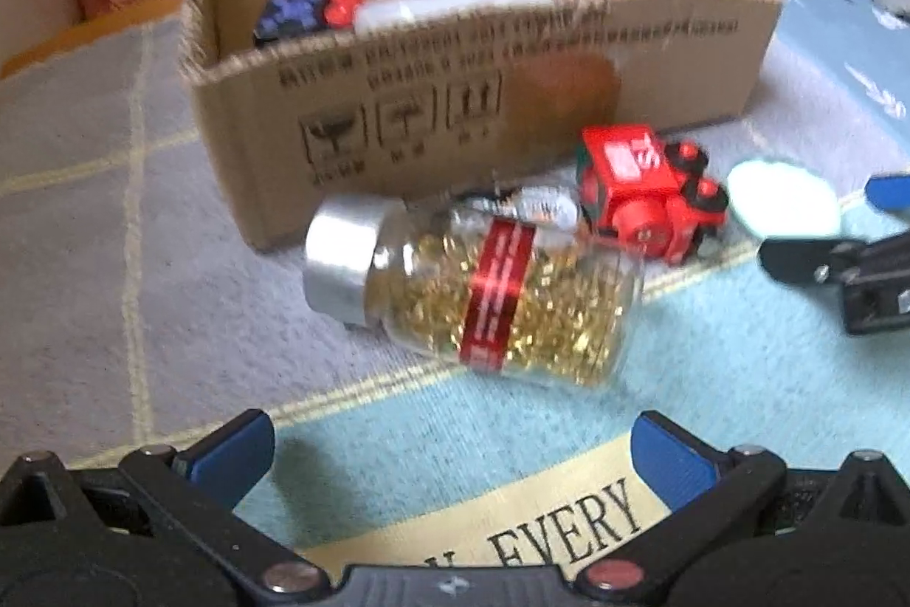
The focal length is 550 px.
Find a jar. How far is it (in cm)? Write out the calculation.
Location: (480, 283)
Edge pixels: (305, 249), (626, 321)
Span in pixels = sqrt((626 - 305)**2 + (321 - 249)**2) = 329 px
Actual span ~ 9.0 cm
Distance from the camera = focal length * actual span / span in pixels = 550 * 9.0 / 329 = 15.0 cm
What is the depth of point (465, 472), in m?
0.151
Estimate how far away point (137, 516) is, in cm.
8.2
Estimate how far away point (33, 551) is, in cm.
5.1
